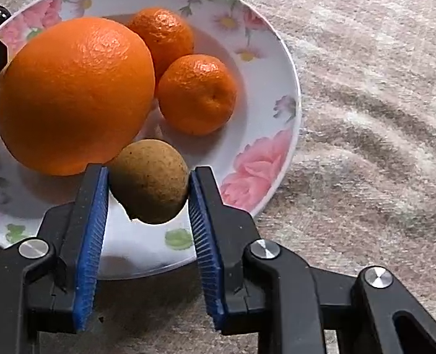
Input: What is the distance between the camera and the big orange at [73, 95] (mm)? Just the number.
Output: 131
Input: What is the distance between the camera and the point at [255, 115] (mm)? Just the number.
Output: 178
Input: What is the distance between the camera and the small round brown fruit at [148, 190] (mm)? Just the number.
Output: 113
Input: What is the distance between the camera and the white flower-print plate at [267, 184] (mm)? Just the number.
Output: 153
